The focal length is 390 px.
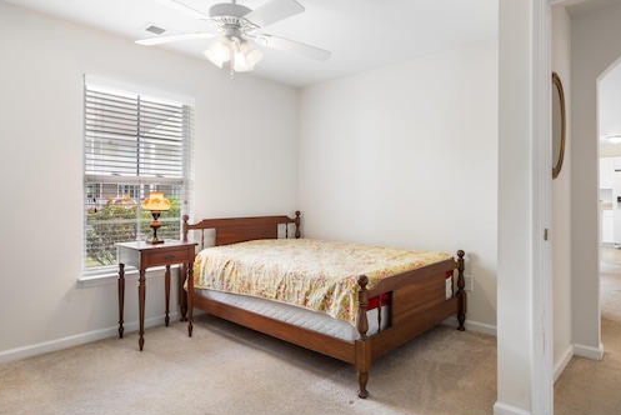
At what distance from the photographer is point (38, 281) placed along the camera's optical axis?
3216mm

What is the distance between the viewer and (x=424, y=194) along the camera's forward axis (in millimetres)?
3829

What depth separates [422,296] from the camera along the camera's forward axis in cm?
298

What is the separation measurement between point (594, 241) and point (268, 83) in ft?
12.2

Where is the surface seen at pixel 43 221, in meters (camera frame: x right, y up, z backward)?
(-2.05, -0.11, -3.23)

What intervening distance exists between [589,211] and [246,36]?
2769mm

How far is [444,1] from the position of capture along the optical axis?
8.83 ft

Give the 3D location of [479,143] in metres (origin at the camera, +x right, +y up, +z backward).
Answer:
(1.54, 0.59, -3.42)

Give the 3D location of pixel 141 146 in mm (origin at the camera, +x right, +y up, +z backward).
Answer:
(-1567, 575, -3817)

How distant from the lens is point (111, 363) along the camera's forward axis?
3.03 m

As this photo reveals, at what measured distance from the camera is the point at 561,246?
258cm

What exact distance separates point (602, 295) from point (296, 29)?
15.5 feet

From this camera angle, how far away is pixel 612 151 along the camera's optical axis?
895 cm

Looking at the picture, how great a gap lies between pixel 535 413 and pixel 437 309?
1.25m

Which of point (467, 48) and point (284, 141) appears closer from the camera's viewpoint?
point (467, 48)

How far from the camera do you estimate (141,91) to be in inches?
147

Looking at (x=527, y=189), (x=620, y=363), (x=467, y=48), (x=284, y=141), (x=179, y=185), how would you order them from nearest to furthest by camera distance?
(x=527, y=189), (x=620, y=363), (x=467, y=48), (x=179, y=185), (x=284, y=141)

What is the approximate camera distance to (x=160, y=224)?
366 centimetres

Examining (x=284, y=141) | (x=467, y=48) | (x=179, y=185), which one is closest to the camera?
(x=467, y=48)

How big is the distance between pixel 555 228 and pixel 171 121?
3.50m

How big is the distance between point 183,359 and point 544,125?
2.90m

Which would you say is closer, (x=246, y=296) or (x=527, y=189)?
(x=527, y=189)

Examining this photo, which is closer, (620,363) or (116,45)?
(620,363)
